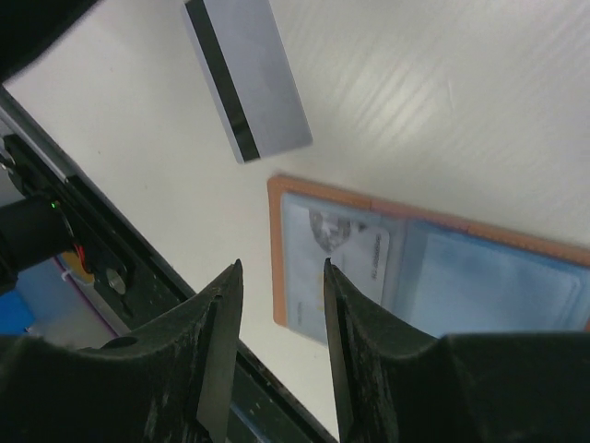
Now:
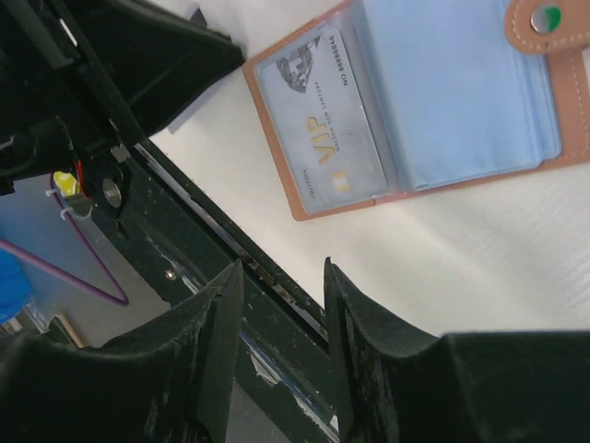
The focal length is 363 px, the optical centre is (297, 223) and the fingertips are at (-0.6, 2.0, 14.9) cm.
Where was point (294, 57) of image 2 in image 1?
[331, 221]
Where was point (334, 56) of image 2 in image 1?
[373, 251]
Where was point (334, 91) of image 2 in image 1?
[359, 274]
